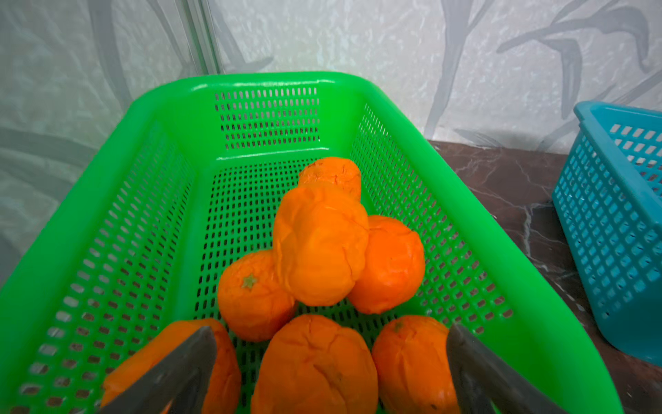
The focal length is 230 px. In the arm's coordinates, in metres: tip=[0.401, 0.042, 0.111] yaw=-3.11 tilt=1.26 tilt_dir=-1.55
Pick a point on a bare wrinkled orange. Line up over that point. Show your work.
Bare wrinkled orange: at (318, 374)
Spot straight below the gripper: (326, 361)
Error right in the image: about -0.003 m
Error up in the image: about -0.005 m
Image right, in the arm's axes = (cos(yaw), sin(yaw)) = (cos(-3.11), sin(-3.11)) = (-1.000, -0.032)
Image up, in the arm's axes = (-sin(yaw), cos(yaw)) = (0.032, -1.000)
Move = error right * image right + error up * image up = -0.003 * (-1.000, -0.032) + (-0.005) * (0.032, -1.000) = (0.003, 0.005) m
New position = tip + move = (0.401, 0.042) + (0.003, 0.005) = (0.404, 0.047) m
Distance to move = sqrt(0.003^2 + 0.005^2) = 0.006 m
Already lined up (within 0.02 m)? 0.006 < 0.02, so yes
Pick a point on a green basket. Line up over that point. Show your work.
Green basket: at (168, 207)
Spot straight below the gripper: (326, 361)
Error right in the image: about -0.151 m
Error up in the image: about 0.126 m
Image right, in the arm's axes = (cos(yaw), sin(yaw)) = (cos(-3.11), sin(-3.11)) = (-1.000, -0.032)
Image up, in the arm's axes = (-sin(yaw), cos(yaw)) = (0.032, -1.000)
Move = error right * image right + error up * image up = -0.151 * (-1.000, -0.032) + 0.126 * (0.032, -1.000) = (0.155, -0.121) m
New position = tip + move = (0.401, 0.042) + (0.155, -0.121) = (0.556, -0.079) m
Distance to move = sqrt(0.155^2 + (-0.121)^2) = 0.197 m
Already lined up (within 0.02 m)? 0.197 >= 0.02, so no
